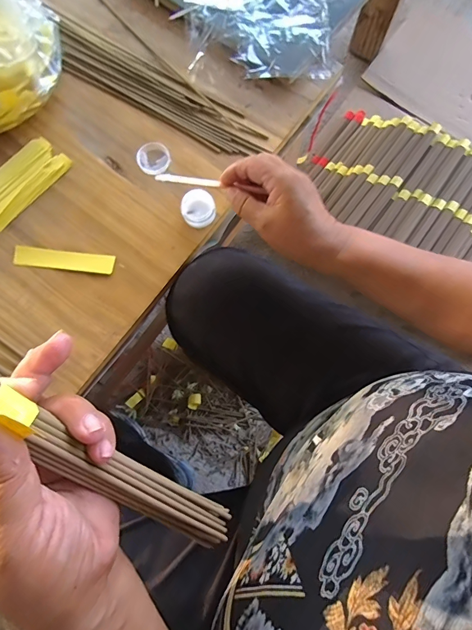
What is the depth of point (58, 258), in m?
0.40
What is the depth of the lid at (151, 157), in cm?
42.9
